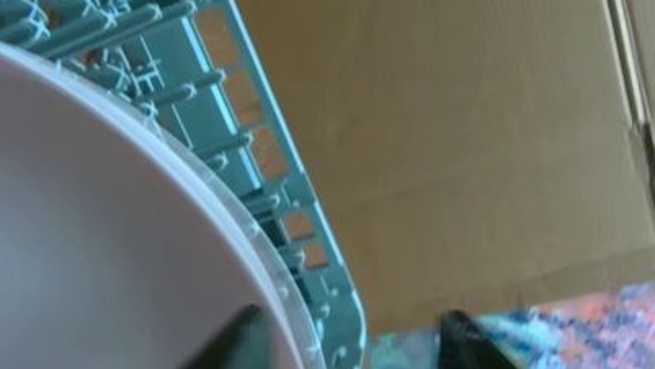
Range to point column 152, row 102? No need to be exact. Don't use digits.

thirty-nine centimetres

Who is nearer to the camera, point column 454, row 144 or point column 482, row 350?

point column 482, row 350

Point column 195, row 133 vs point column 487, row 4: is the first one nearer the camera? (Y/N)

Y

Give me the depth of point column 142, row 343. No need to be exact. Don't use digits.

sixteen centimetres

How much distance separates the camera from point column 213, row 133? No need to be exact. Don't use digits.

forty-four centimetres

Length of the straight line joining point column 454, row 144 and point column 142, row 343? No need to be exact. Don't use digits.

fifty-eight centimetres

